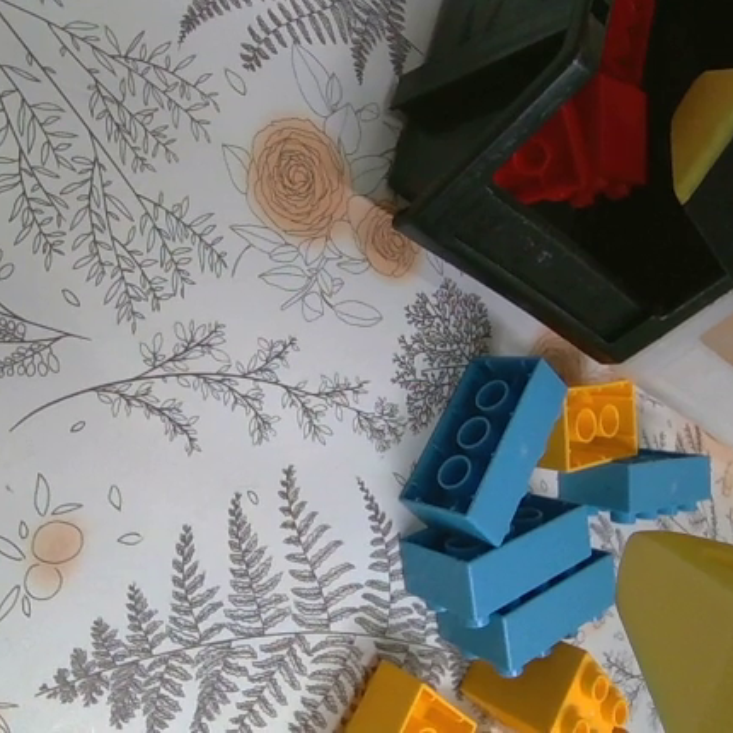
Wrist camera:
Is the blue brick located at (466, 486) less than 30 cm from the gripper's fingertips?
yes
How far in front of the end effector tip, along its axis, is the orange-yellow brick located at (561, 694), in cm? No need to be exact.
7 cm
The orange-yellow brick located at (561, 694) is the target. How far do I shift sideways and vertically to align, in cm? No need to be exact.
9 cm right / 14 cm down
